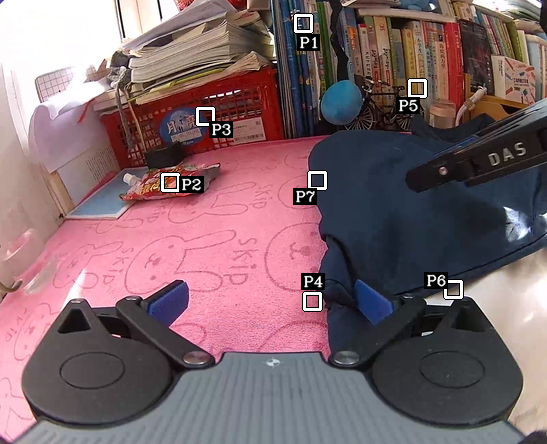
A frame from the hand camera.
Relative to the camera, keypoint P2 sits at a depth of 30.6 centimeters.
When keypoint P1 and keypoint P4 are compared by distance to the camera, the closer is keypoint P4.
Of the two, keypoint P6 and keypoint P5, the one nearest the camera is keypoint P6.
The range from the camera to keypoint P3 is 41.4 centimeters.
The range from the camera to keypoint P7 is 23.6 centimeters.
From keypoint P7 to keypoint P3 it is 28.3 centimeters.
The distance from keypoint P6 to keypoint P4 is 9.6 centimeters.
